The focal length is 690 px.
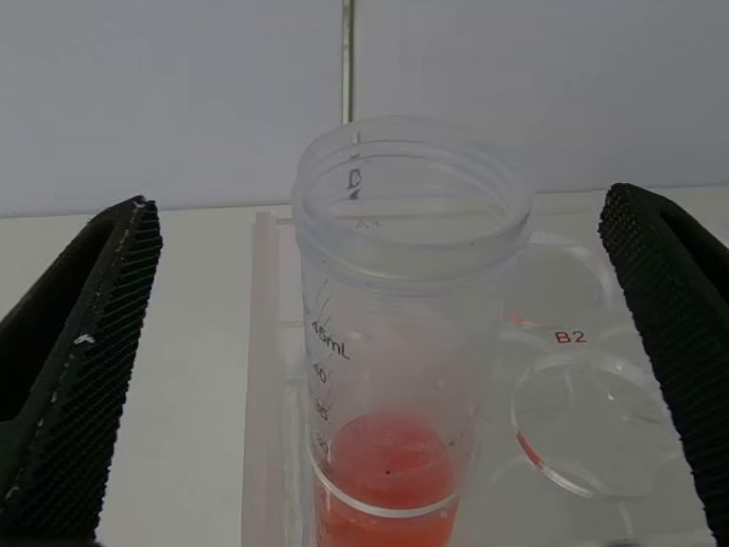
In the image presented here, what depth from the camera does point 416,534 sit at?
0.420 feet

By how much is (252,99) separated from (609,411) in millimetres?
157

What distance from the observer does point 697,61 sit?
0.256 metres

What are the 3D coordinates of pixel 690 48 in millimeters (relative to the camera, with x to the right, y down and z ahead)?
(118, -82, 251)

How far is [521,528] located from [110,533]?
10.4cm

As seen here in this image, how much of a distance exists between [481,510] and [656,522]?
43mm

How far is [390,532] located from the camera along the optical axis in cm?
12.6

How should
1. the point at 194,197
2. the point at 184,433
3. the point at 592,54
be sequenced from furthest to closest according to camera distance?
1. the point at 194,197
2. the point at 592,54
3. the point at 184,433

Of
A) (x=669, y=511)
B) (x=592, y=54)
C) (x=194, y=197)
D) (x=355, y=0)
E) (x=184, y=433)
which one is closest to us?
(x=669, y=511)

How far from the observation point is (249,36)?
0.229m

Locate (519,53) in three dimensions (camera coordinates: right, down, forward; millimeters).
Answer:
(55, -79, 244)

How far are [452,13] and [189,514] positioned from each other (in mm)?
178

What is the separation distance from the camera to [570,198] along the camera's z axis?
0.285 metres

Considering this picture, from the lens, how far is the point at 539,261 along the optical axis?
0.808 feet

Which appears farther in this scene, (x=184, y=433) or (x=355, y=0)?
(x=355, y=0)

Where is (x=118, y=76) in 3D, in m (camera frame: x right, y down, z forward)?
(-0.087, -0.069, 0.233)

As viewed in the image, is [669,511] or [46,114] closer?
[669,511]

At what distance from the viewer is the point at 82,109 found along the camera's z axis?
0.241 meters

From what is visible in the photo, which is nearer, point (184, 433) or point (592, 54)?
point (184, 433)

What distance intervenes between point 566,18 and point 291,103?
0.331 ft

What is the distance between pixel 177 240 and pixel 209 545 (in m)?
0.123

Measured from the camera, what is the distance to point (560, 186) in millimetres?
287

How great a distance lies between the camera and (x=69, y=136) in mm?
248
